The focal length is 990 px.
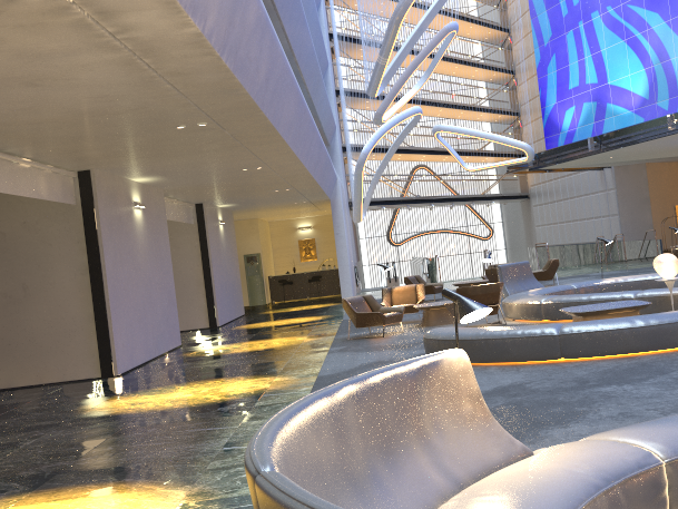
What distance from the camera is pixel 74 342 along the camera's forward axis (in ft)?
53.9

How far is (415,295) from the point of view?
2076 centimetres

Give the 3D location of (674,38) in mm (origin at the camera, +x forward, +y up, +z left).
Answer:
(32363, 7176, -11134)

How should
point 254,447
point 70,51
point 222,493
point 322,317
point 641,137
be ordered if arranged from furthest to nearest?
point 641,137, point 322,317, point 70,51, point 222,493, point 254,447

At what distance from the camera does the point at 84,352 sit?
16428mm

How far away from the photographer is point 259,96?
38.9 ft

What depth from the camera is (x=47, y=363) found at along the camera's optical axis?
16.4 m

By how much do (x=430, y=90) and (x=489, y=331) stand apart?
41.2 meters

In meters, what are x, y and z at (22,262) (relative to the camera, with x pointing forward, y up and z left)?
(16.46, -0.13, 5.20)

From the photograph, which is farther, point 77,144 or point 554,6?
point 554,6

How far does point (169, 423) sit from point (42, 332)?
677 centimetres

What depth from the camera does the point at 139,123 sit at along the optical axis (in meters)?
12.3

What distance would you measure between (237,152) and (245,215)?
20.2 meters

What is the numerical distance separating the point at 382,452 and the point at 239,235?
3578cm

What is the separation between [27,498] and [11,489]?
0.50m

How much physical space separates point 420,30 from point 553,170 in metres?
16.9

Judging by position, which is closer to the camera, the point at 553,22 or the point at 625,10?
the point at 625,10

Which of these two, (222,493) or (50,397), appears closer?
(222,493)

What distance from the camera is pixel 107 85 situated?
31.8ft

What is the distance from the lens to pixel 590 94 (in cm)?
3784

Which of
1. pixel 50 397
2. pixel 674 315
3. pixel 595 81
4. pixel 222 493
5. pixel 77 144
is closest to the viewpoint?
pixel 222 493

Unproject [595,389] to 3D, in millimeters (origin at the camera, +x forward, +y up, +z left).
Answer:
(9222, -1269, -2414)

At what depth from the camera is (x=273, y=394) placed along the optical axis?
38.5 ft
